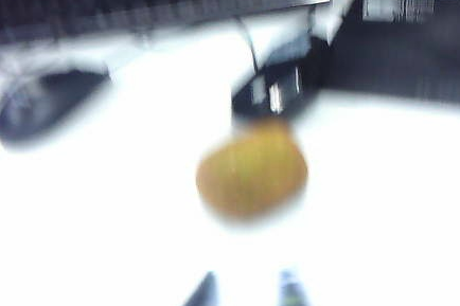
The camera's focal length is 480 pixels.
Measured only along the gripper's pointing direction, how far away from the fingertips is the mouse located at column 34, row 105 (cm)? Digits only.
26.2
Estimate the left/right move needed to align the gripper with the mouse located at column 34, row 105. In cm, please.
left 20.6
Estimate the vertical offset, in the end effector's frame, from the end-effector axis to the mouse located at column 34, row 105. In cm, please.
down 13.4
